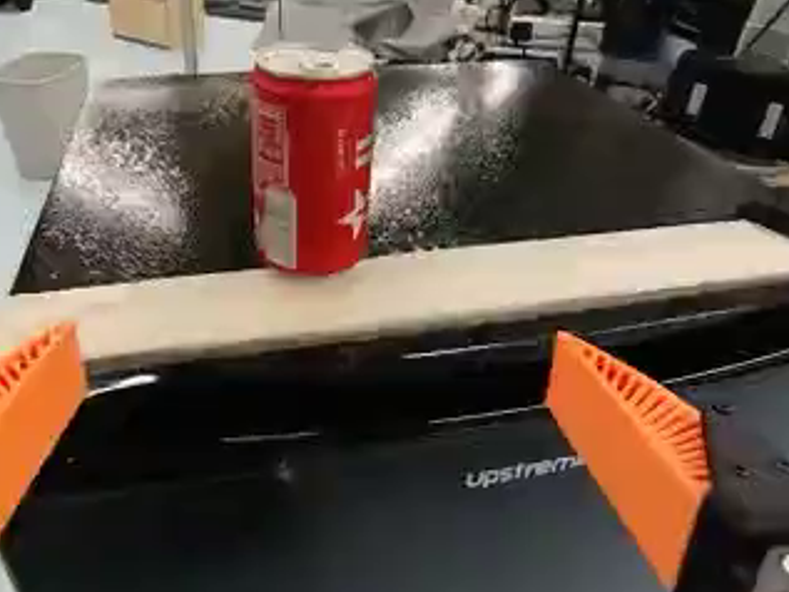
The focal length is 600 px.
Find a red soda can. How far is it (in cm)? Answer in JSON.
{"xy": [314, 165], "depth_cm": 26.3}
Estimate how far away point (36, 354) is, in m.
0.16
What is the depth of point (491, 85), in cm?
57.0
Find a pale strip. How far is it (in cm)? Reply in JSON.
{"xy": [499, 282], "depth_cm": 29.9}
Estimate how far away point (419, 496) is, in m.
0.27
